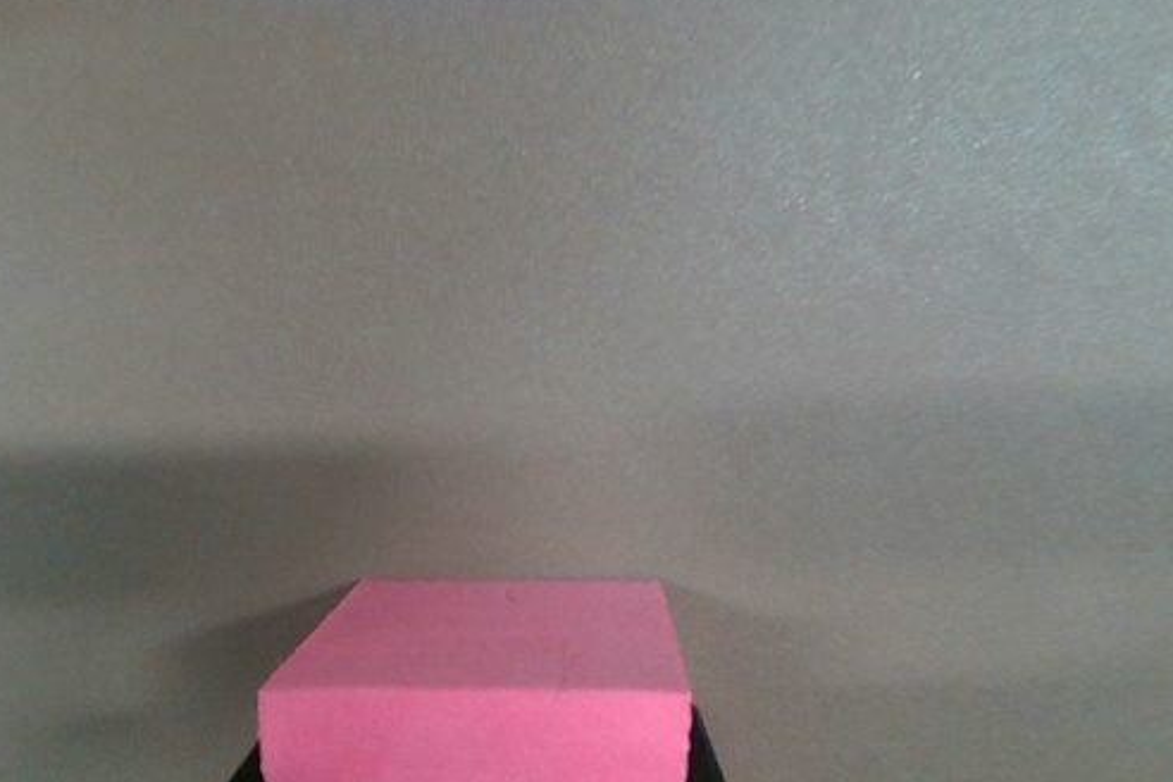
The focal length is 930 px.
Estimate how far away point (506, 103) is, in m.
0.18
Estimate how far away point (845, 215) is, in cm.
17.6
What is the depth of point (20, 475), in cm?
18.1
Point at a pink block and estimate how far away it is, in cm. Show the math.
Location: (478, 737)
Endpoints: (265, 777), (685, 777)
Size in pixels = 685 − 265 = 420 px
Real size ≈ 5.8 cm
Depth = focal length × real size ÷ size in pixels = 930 × 5.8 ÷ 420 = 12.8 cm
